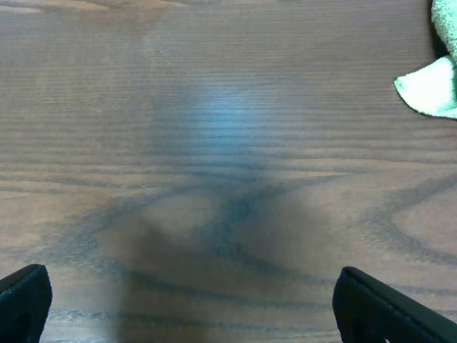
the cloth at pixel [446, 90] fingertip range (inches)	11
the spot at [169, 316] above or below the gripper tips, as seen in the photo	below
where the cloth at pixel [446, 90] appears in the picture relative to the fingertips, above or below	above
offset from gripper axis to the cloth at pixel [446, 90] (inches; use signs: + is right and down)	[8, -1]
